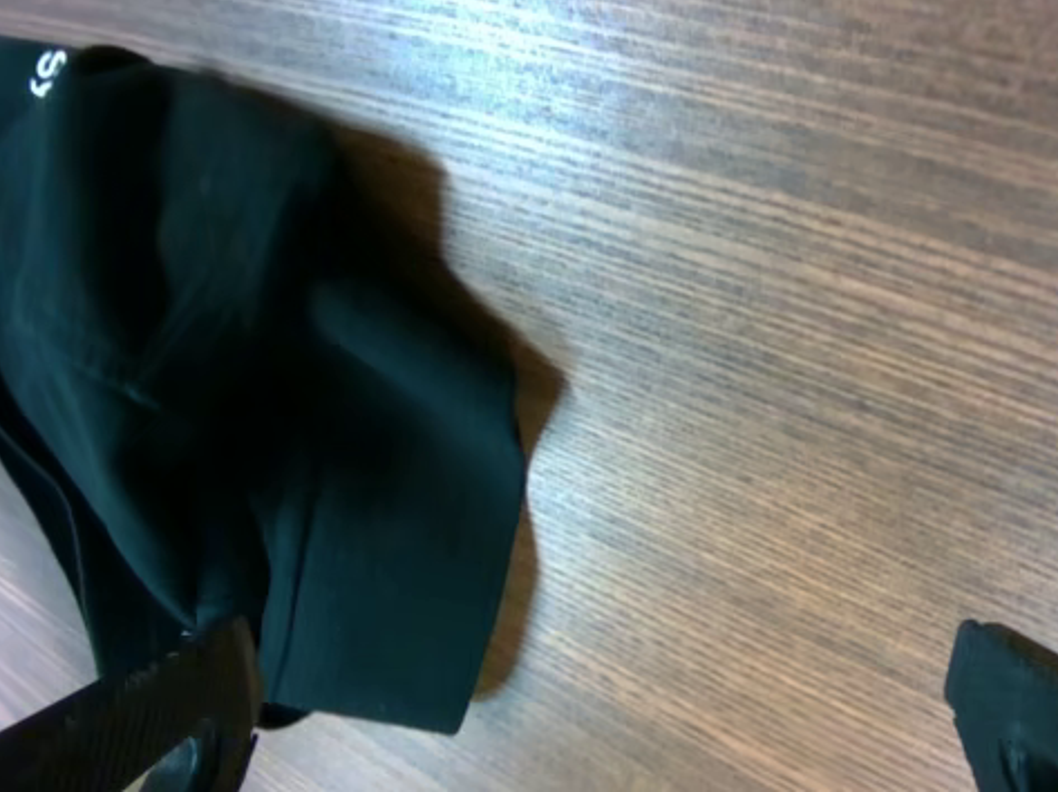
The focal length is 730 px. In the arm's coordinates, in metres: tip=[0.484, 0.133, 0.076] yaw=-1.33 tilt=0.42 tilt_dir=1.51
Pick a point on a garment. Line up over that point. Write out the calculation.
Garment: pixel (240, 410)
Where the gripper would land: (761, 438)
Offset right in the picture ≈ -0.144 m
Offset up in the picture ≈ -0.007 m (measured parallel to the ground, though from here the point appears above the landing spot)
Picture right, in the arm's axes = (cos(yaw), sin(yaw)) = (cos(-1.33), sin(-1.33)) = (0.238, -0.971)
Picture up, in the arm's axes = (-sin(yaw), cos(yaw)) = (0.971, 0.238)
Move = offset right · picture right + offset up · picture up = -0.144 · (0.238, -0.971) + (-0.007) · (0.971, 0.238) = (-0.041, 0.138) m
New position = tip + move = (0.484, 0.133) + (-0.041, 0.138) = (0.443, 0.271) m
Length of the move = √((-0.041)² + 0.138²) = 0.144 m
Lined up to begin with (within 0.02 m)? 0.144 ≥ 0.02, so no
